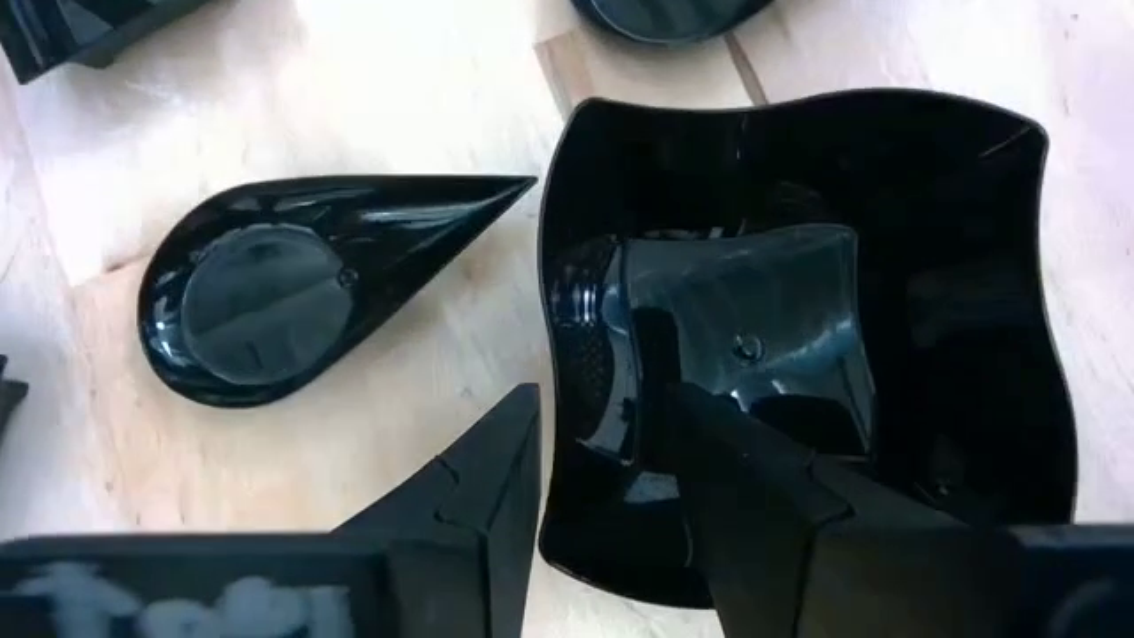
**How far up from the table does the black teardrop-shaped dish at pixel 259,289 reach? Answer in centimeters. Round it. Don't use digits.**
Two centimetres.

